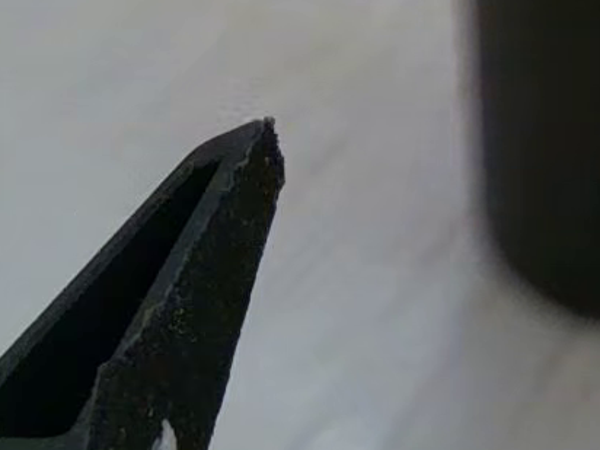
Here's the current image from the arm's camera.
- What depth does the camera see pixel (309, 360) at (cm)?
- 20.6 centimeters
- Say how far pixel (293, 3) is from pixel (309, 360). I need it in cm.
- 12.2 centimeters
- What depth does the camera see pixel (277, 13) at (cm)?
- 28.2 centimeters
- Farther one, pixel (293, 3) or pixel (475, 204)?
- Pixel (293, 3)
- Please report the distance between the lens and pixel (89, 192). I need it in cm.
- 24.3 centimeters
- Which one is more in the foreground, pixel (114, 117) or pixel (367, 302)?
- Pixel (367, 302)
- So how far is pixel (277, 13) from pixel (89, 192) (cm)?
- 7.8 centimeters
- distance pixel (367, 302) and pixel (475, 204)
I need it in cm.
- 3.8 centimeters
